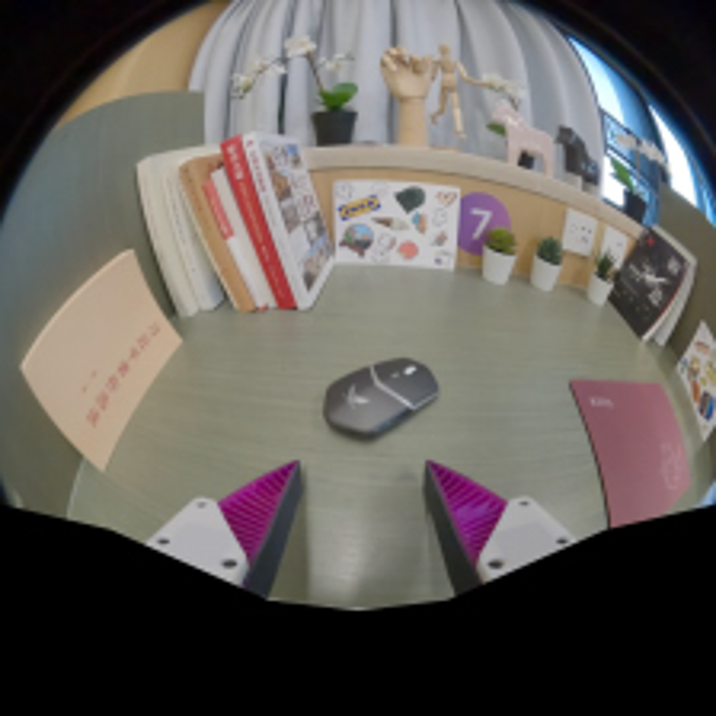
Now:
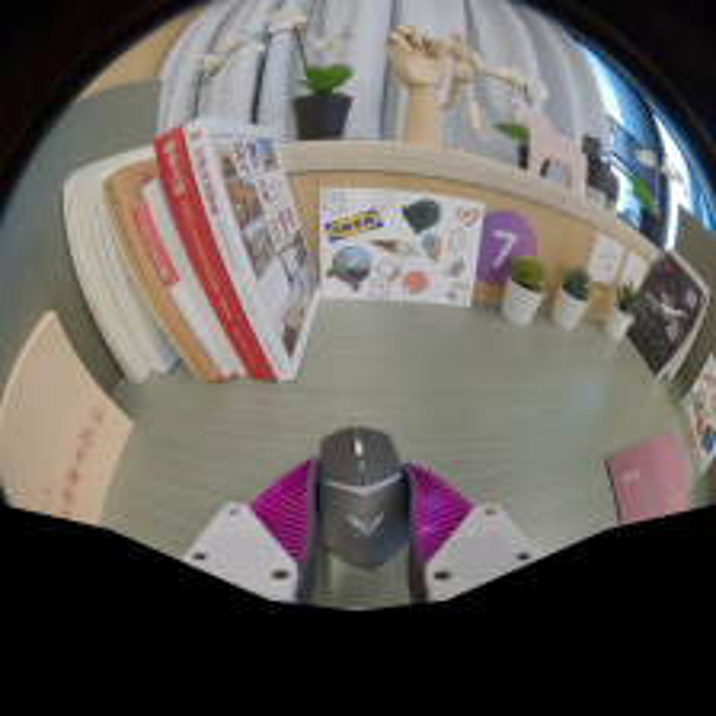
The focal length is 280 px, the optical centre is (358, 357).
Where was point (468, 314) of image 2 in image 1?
[452, 276]
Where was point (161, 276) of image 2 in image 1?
[221, 231]
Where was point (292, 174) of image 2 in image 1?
[312, 170]
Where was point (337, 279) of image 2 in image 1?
[347, 248]
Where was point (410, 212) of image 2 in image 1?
[401, 197]
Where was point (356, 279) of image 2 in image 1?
[362, 248]
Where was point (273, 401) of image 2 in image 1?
[293, 321]
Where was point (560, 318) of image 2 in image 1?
[537, 281]
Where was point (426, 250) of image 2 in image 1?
[415, 226]
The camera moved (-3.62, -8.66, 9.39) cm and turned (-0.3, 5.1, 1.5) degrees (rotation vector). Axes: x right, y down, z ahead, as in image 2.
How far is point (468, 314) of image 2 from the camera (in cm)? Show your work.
Match in image 1: (452, 276)
Lens distortion: small
With the camera's turn undone = (452, 276) rotated by (0.3, -5.1, -1.5) degrees = (423, 274)
Disparity in x = 423 - 468 = -45 px
Pixels from centre = 423 - 358 = 65 px
Depth = (focal length · move right - pixels from centre · move ahead) / disparity = (280 · (-3.62) - 65 · 9.39) / (-45) = (-1013.6 - 610.35) / (-45) = -1623.95 / (-45) = 36.1 cm
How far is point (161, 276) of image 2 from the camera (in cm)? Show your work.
Match in image 1: (221, 231)
Lens distortion: too large to triangulate
Estimated depth ≈ 18.2 cm
